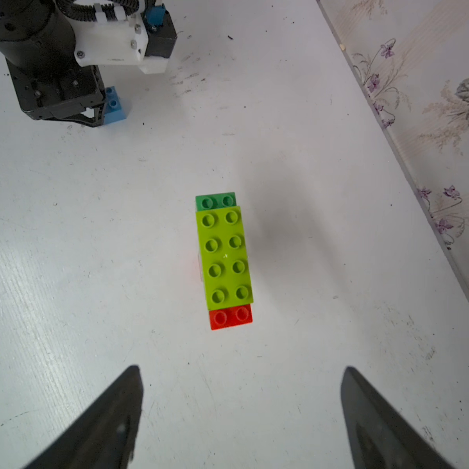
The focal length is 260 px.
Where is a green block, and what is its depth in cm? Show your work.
Position in the image: (229, 292)
Opposite edges: (201, 261), (247, 255)
Size in pixels = √((247 − 201)² + (261 − 255)²) = 46 px
Real size ≈ 3.2 cm
Depth = focal length × real size / size in pixels = 260 × 3.2 / 46 = 18.1 cm
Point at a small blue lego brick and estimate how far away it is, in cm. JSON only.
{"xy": [114, 114], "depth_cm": 32.5}
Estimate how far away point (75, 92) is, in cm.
23.6
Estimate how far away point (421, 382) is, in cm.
35.9
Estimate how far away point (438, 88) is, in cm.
35.4
